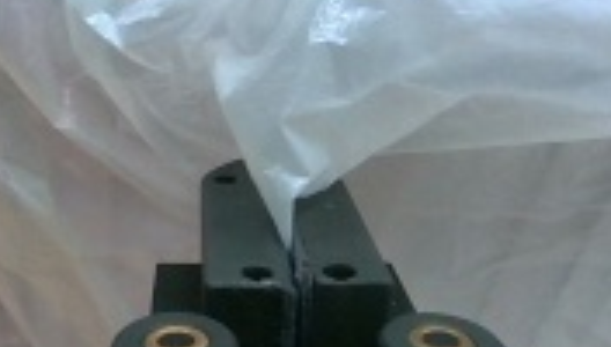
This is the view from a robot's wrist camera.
Operator: How far off is the spot at pixel 237,91 from whoever took this picture?
Robot: 114 millimetres.
Operator: What depth does the camera see the spot at pixel 362,261 at?
Robot: 85 millimetres.
Operator: From the camera's point of view, is the spot at pixel 203,144 or the spot at pixel 157,248 farther away?
Robot: The spot at pixel 157,248.
Operator: Depth estimate for the spot at pixel 168,213, please.
Robot: 150 millimetres.
Operator: Checking: how far is the spot at pixel 185,46 from my camera right now?
Robot: 128 millimetres.
Operator: The spot at pixel 362,261 and the spot at pixel 203,144: distance?
Robot: 56 millimetres.
Operator: How far does the spot at pixel 133,71 lie from the point of view of this shot?
Robot: 132 millimetres.
